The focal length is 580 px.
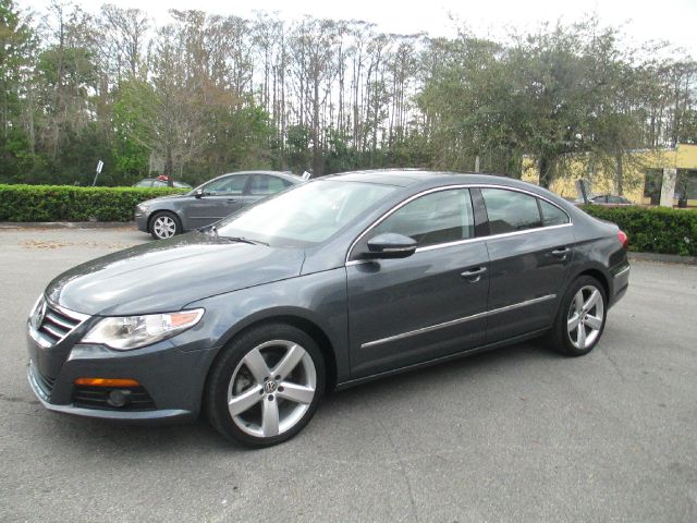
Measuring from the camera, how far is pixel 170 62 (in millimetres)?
21719

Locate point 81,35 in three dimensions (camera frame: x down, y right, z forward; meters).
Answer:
(-15.72, -18.59, 40.00)

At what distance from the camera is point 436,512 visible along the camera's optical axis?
2566 millimetres

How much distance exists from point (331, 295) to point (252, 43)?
57.4 meters

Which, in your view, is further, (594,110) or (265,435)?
(594,110)

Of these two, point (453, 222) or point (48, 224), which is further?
point (48, 224)

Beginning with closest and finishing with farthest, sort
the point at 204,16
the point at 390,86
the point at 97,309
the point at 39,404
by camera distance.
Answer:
the point at 97,309, the point at 39,404, the point at 204,16, the point at 390,86

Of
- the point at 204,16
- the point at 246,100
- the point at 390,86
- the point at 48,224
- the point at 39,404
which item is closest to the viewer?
the point at 39,404

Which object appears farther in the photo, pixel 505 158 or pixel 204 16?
pixel 204 16

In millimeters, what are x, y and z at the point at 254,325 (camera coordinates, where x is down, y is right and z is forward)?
(333, -492, 3006)

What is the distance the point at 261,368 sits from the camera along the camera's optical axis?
304cm

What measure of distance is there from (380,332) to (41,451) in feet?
6.33

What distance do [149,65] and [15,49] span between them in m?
18.7

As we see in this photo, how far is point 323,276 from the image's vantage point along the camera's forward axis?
10.7 ft

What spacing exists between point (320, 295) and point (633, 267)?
29.9 ft

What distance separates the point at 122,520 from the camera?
2.44 meters

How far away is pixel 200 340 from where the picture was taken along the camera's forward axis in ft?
9.25

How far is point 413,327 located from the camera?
3.63 metres

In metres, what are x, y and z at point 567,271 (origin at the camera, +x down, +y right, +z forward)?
(0.08, 1.73, 4.53)

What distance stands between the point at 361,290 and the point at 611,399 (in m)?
1.95

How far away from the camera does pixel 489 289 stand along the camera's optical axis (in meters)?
3.99

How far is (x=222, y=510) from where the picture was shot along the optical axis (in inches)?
100

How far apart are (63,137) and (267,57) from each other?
27.7 meters
